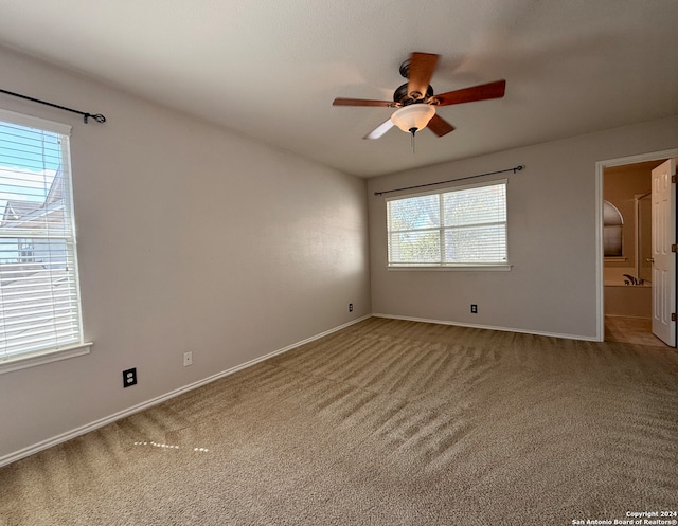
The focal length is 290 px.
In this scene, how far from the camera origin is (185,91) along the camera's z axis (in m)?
2.27

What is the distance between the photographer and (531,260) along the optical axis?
380 centimetres

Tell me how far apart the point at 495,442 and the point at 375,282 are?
3.46 m

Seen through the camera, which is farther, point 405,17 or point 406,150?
point 406,150

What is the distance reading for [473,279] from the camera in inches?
166

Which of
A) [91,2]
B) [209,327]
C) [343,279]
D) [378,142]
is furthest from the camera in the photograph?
[343,279]

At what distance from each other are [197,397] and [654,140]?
5146 millimetres

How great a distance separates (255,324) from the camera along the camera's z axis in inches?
125

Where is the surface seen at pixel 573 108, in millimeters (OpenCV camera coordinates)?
(2172, -1432, 2725)

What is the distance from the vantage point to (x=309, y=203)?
12.7 ft

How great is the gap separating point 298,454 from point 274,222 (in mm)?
2361

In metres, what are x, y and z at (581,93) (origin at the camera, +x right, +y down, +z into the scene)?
(2.02, -1.41, 2.46)

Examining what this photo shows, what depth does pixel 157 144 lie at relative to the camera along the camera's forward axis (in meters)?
2.39

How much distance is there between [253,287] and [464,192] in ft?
10.5

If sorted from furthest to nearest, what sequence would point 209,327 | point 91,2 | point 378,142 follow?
point 378,142
point 209,327
point 91,2

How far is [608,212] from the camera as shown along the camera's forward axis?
548 cm

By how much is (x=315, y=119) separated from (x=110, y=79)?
1.55 m

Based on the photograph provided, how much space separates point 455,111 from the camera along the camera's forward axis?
2.68 meters

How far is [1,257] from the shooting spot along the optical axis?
1713 mm

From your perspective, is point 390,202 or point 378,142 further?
point 390,202

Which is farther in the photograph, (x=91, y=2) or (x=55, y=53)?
(x=55, y=53)

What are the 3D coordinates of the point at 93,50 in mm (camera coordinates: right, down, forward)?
(-1489, -1293, 1787)

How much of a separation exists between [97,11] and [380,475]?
281 cm
